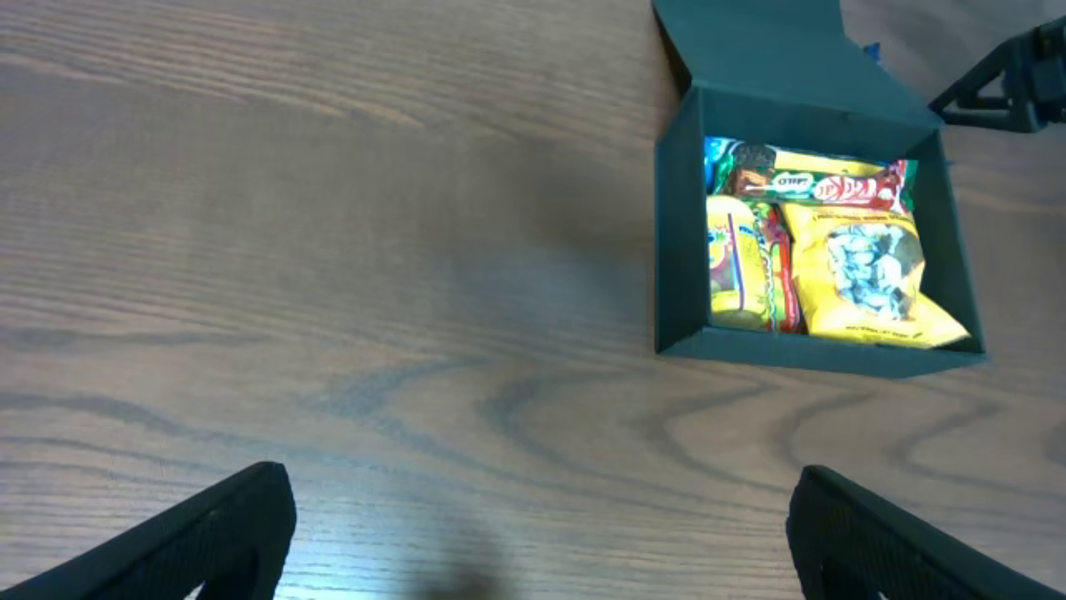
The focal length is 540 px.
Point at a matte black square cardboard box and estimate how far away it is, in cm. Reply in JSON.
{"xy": [790, 90], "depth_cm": 40.7}
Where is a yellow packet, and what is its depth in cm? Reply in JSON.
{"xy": [856, 249], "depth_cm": 38.1}
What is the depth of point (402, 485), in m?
0.35
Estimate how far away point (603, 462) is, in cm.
36.9
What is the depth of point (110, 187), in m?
0.38
